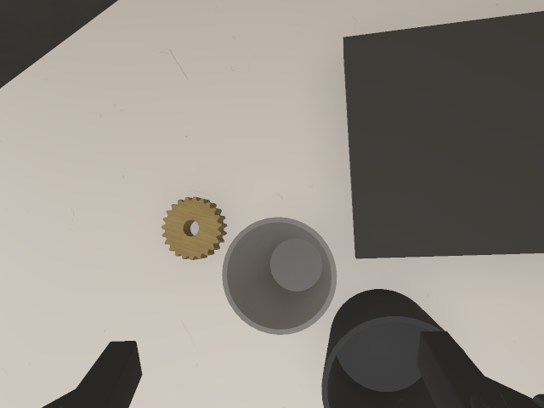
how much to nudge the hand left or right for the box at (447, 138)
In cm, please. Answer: My estimate is 11.9 cm right.
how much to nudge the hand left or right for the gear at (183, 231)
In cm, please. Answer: My estimate is 7.3 cm left.
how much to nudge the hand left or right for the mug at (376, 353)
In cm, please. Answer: My estimate is 7.8 cm right.
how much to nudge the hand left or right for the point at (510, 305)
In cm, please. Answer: My estimate is 17.2 cm right.
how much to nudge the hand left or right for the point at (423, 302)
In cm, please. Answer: My estimate is 11.3 cm right.
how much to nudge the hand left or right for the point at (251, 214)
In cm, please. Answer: My estimate is 1.8 cm left.
